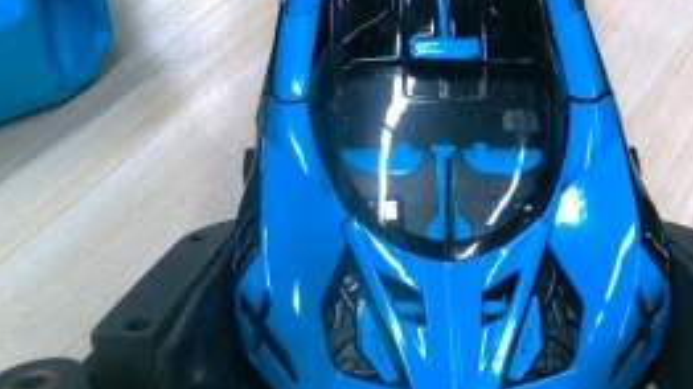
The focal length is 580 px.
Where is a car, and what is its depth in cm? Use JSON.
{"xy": [450, 268], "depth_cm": 7.8}
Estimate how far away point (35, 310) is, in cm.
10.7
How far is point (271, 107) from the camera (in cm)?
9.1
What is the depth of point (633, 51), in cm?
14.3
